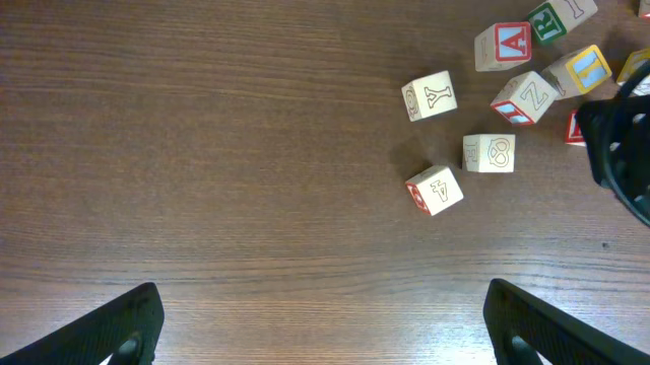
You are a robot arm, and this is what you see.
### What forward advance puts the fingertips level with the block at 434,189?
Roughly 163 millimeters.

### Side offset from my fingertips to the block at 434,189?
Estimate: 87 millimeters to the right.

